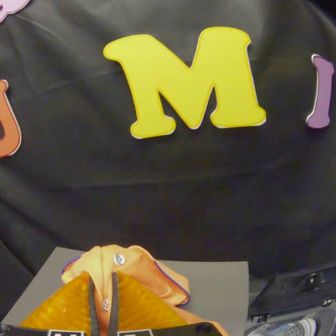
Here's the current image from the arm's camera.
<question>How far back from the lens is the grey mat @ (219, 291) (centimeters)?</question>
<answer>26.2 centimeters.</answer>
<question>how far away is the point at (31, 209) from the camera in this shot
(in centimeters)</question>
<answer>70.0 centimeters.</answer>
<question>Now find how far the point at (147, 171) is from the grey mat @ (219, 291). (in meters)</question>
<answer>0.436 meters.</answer>
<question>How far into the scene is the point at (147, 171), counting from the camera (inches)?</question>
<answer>24.5 inches.</answer>
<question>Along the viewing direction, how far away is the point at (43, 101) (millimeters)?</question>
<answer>498 millimeters.</answer>
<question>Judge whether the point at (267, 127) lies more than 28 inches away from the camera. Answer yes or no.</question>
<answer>No.</answer>
